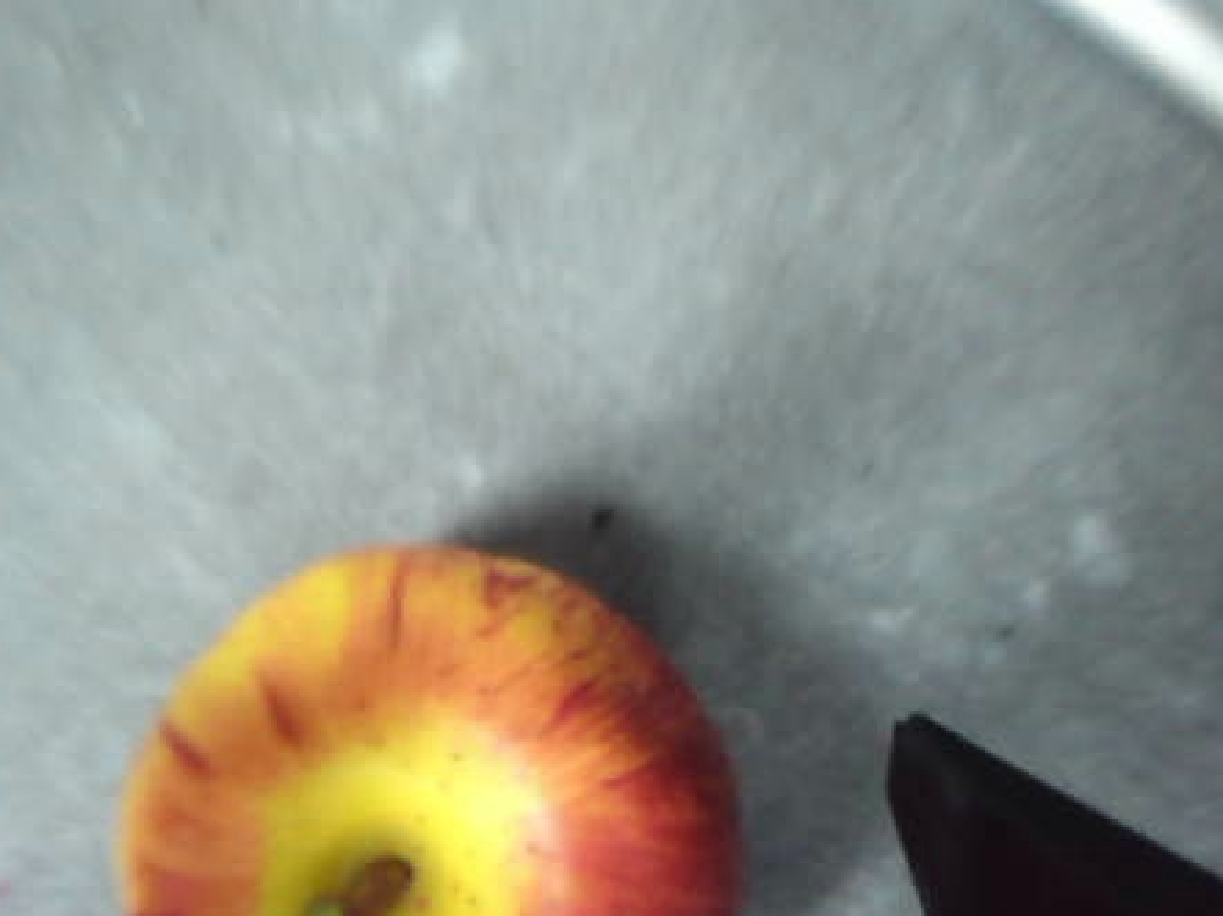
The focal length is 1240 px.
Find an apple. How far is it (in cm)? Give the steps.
Location: (430, 864)
Edges: (120, 838), (737, 838)
Span in pixels = 737 − 120 = 617 px
True span ≈ 6.3 cm
Depth = focal length × true span / span in pixels = 1240 × 6.3 / 617 = 12.7 cm
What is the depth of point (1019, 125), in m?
0.179
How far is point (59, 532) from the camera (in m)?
0.194
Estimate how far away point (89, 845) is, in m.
0.186
